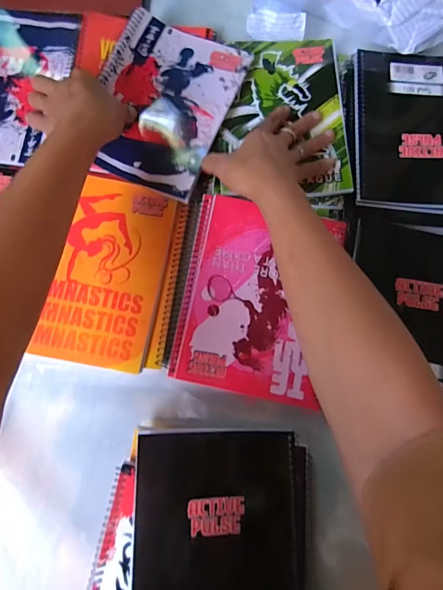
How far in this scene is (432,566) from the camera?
196 millimetres

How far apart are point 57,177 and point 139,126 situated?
172 mm

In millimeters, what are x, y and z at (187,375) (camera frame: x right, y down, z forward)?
(-34, 78, 409)

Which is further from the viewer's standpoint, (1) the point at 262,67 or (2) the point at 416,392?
(1) the point at 262,67

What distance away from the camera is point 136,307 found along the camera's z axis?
1.362 feet

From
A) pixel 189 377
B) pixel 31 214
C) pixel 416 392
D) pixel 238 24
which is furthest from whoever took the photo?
pixel 238 24

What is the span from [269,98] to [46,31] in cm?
28.8

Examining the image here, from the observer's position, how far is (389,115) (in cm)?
43.5

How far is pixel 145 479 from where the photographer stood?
0.377 m

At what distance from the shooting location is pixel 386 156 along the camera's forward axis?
0.438m

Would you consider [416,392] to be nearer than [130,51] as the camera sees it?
Yes

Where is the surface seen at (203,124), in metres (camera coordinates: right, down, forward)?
(-0.020, -0.190, 0.420)

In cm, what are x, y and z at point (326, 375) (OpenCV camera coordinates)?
(7.1, 5.2, 27.4)

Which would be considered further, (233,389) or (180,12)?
(180,12)

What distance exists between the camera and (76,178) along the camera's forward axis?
0.312 m

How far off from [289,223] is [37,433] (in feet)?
1.056

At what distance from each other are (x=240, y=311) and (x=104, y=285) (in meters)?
0.145

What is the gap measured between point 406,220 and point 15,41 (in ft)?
1.663

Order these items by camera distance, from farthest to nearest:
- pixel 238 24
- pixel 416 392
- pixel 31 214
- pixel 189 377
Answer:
pixel 238 24
pixel 189 377
pixel 31 214
pixel 416 392

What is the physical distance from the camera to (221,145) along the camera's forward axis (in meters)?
0.424

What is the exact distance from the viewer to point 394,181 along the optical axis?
17.32 inches

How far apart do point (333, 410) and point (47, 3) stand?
56.2 cm

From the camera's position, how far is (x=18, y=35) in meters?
0.450
